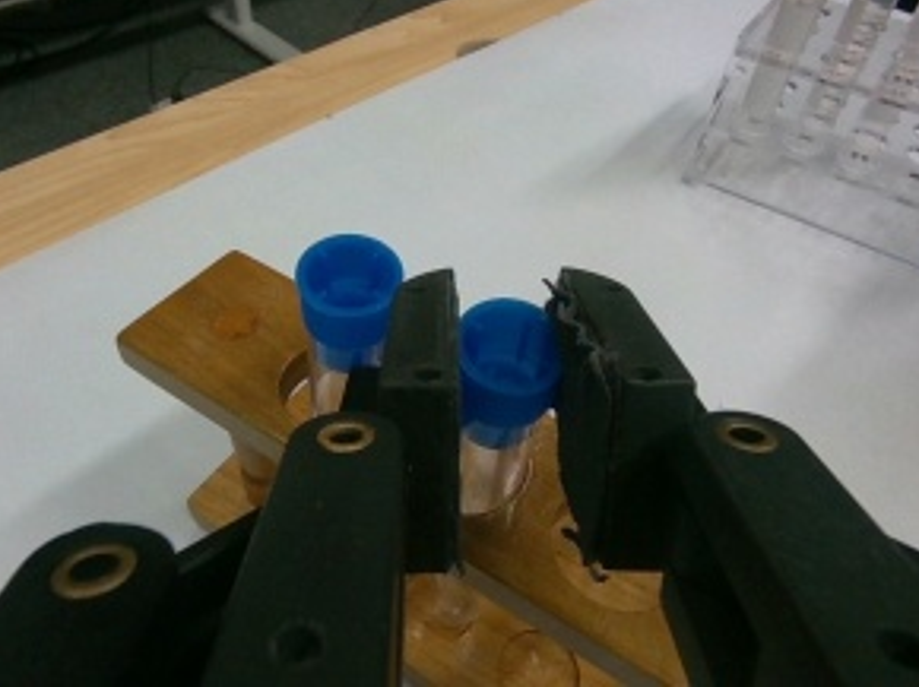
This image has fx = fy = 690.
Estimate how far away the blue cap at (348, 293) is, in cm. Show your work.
Real size ≈ 1.6 cm
Endpoints: (348, 235), (348, 349)
Size in pixels = 349 - 235 = 114 px
Depth = focal length × real size / size in pixels = 690 × 1.6 / 114 = 9.7 cm
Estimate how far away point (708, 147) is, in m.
0.320
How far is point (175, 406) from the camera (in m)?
0.233
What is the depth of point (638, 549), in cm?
8.0
